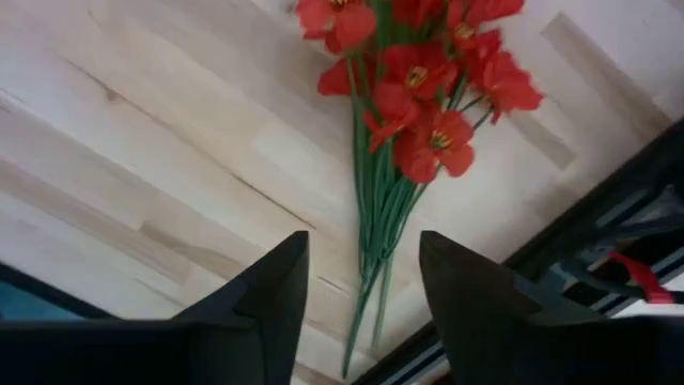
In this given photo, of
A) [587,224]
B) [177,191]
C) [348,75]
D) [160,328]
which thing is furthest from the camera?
[177,191]

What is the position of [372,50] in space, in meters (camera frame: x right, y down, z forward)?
(0.018, -0.072, 0.182)

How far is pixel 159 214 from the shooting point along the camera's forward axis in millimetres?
267

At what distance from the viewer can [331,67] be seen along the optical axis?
0.631ft

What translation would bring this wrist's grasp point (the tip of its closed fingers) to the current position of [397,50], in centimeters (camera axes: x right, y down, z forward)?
(1.9, -8.9, 6.7)

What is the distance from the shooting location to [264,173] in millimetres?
242

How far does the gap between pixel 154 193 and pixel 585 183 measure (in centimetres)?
30.0

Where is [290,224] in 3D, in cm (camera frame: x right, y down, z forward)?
(-3.6, 2.6, 25.9)

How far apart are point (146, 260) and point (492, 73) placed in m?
0.29

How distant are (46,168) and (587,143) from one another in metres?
0.38

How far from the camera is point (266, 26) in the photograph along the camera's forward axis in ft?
0.64

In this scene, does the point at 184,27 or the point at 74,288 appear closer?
the point at 184,27

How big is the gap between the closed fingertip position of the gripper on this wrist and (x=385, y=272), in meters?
0.17

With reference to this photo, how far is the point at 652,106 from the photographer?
0.20m

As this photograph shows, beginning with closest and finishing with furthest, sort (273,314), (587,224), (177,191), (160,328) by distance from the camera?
(160,328) < (273,314) < (587,224) < (177,191)

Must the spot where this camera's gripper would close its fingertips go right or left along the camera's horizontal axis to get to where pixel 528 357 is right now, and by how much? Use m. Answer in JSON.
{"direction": "right", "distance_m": 0.021}

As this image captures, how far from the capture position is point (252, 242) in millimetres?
271

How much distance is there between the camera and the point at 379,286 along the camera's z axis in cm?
28.0

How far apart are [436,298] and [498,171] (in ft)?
0.52

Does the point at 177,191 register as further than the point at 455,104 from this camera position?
Yes

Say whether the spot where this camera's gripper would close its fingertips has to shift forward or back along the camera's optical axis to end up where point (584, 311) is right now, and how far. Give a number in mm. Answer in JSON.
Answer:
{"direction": "back", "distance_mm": 48}

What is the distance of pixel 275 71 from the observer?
20.8cm

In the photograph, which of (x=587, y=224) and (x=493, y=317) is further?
(x=587, y=224)

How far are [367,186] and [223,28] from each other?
0.417 feet

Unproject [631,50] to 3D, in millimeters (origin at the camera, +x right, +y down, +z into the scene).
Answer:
(158, -74, 185)

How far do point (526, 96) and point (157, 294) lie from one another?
32.6 centimetres

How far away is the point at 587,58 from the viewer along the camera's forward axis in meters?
0.19
